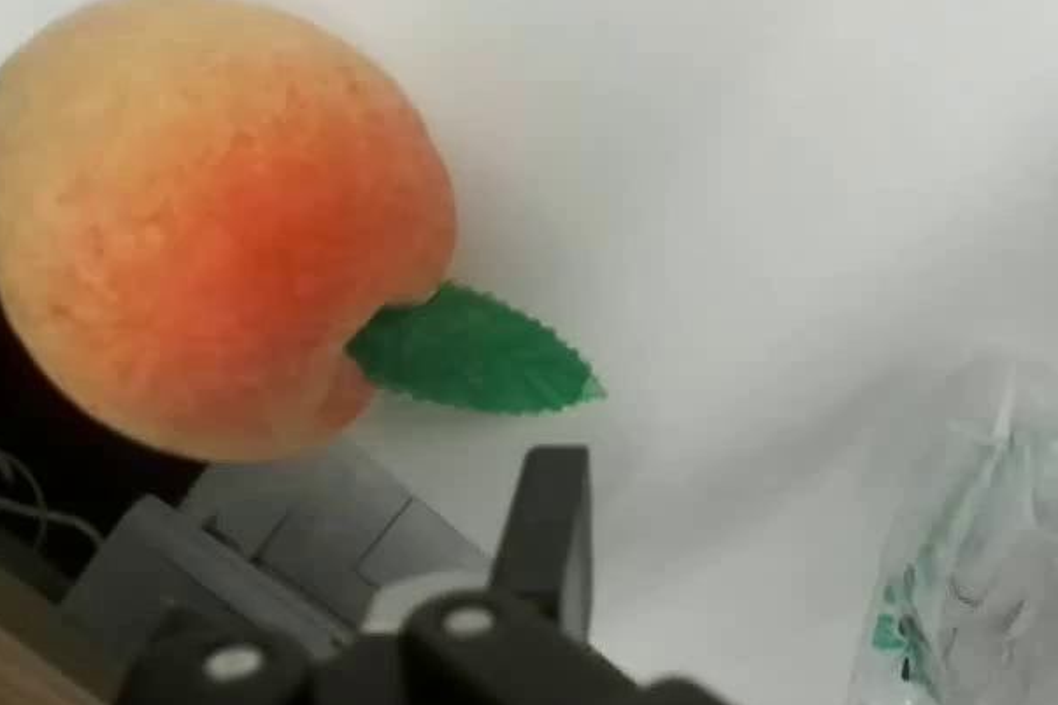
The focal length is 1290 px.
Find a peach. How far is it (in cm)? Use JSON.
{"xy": [211, 221], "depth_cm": 22.0}
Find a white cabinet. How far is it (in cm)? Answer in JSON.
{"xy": [764, 99], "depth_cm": 24.8}
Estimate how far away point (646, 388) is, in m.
0.273
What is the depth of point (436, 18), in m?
0.251
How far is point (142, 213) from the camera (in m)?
0.217
